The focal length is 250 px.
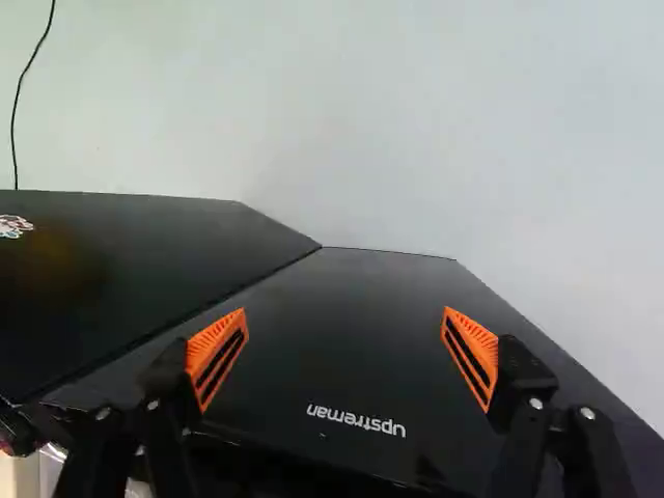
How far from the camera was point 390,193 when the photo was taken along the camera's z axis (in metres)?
0.846

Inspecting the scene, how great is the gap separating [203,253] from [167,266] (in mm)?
89

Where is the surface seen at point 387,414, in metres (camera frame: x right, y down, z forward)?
(0.032, 0.110, 0.176)

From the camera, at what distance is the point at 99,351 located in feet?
0.733

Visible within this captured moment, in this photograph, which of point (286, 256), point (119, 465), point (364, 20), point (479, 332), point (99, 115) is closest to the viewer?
point (119, 465)

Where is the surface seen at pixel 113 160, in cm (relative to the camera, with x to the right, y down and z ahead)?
(-98.9, -43.0, 105.3)

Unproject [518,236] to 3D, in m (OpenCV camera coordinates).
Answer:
(0.566, -0.076, 0.794)

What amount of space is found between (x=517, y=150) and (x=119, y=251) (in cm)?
100.3

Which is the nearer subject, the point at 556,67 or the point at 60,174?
the point at 556,67

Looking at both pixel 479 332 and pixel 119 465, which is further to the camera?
pixel 479 332

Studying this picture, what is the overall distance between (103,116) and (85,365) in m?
1.340

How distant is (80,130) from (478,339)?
1666mm

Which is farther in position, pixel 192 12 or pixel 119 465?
pixel 192 12

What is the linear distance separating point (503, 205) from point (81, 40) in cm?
180.0

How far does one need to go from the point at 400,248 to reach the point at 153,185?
1.051m

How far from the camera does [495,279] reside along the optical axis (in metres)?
0.824

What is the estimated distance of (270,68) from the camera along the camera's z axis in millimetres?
855

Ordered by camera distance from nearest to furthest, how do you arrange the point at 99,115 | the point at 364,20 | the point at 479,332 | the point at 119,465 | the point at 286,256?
1. the point at 119,465
2. the point at 479,332
3. the point at 286,256
4. the point at 364,20
5. the point at 99,115

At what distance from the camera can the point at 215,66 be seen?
2.923 ft

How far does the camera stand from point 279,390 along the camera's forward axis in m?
0.193

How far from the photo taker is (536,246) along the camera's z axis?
78.9 centimetres

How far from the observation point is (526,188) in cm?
76.7

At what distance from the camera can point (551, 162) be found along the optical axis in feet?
2.436
